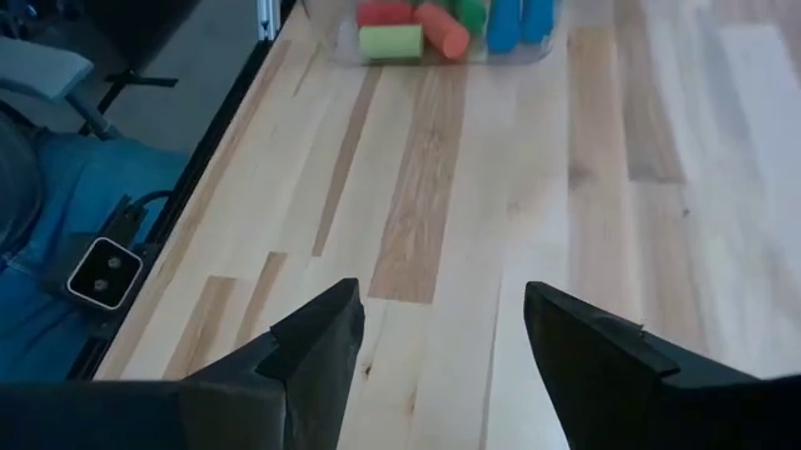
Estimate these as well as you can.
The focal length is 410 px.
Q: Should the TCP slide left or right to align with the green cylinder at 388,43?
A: left
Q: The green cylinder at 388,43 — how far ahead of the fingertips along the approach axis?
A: about 0.334 metres
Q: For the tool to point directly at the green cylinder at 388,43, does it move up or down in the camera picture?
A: up
